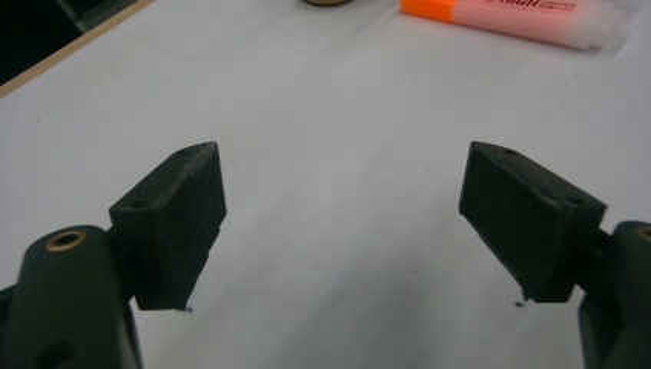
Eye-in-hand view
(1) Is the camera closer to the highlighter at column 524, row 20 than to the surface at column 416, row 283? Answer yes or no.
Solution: No.
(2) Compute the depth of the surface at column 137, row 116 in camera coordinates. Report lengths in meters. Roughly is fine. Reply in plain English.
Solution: In this image, the depth of the surface at column 137, row 116 is roughly 0.23 m.
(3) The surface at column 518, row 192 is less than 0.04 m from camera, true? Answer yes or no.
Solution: No.
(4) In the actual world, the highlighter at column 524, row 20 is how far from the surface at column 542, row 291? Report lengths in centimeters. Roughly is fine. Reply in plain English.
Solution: As the crow flies, the highlighter at column 524, row 20 to the surface at column 542, row 291 is 16 cm.
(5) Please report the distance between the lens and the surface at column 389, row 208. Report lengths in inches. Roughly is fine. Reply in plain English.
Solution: Relative to the camera, the surface at column 389, row 208 sits at a depth of 6 in.
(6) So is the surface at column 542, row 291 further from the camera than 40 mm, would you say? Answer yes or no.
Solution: Yes.
